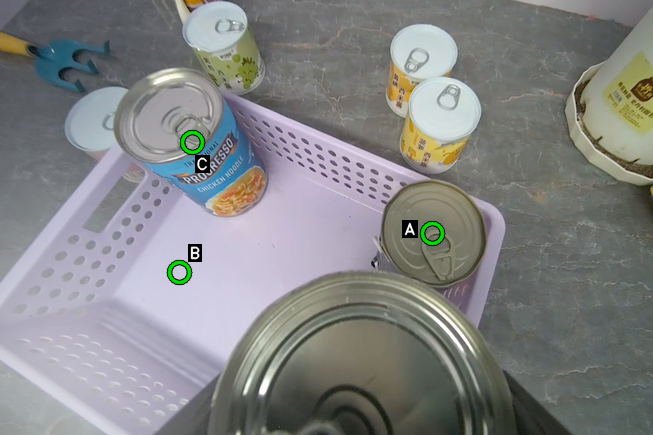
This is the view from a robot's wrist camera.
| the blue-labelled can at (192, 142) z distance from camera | 8.1 in |
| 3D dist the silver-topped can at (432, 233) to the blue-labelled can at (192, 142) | 7.5 in |
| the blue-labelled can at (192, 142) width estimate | 2.9 in |
